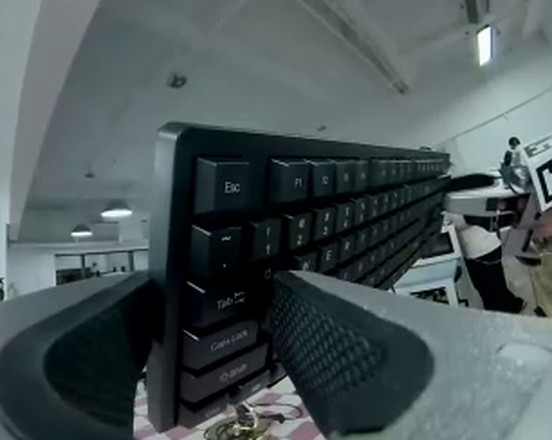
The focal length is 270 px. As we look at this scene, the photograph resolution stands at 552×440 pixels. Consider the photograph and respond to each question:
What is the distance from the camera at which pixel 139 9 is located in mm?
1873

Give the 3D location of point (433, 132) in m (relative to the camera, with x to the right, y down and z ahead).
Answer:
(3.312, -1.600, 5.241)

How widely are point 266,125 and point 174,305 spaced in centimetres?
543.9

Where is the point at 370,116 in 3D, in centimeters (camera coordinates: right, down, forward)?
(219.0, -219.8, 579.9)

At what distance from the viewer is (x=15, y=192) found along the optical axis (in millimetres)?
2317

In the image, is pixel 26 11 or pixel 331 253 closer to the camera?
pixel 331 253

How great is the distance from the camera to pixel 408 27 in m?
3.215

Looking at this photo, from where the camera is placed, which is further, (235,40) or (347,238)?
(235,40)

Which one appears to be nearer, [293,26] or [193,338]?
[193,338]

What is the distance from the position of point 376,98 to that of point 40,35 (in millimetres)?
6057

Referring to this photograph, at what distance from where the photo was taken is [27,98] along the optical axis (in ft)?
3.317

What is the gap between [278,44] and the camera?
297.3 cm

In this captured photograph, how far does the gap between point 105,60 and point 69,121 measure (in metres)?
1.452

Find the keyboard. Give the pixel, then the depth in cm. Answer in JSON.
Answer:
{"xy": [248, 233], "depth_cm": 11.5}

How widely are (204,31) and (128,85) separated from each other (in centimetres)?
129.2

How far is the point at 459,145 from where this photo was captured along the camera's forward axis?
5.023 meters

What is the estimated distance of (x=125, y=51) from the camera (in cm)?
230.9

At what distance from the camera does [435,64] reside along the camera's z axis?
4.502m
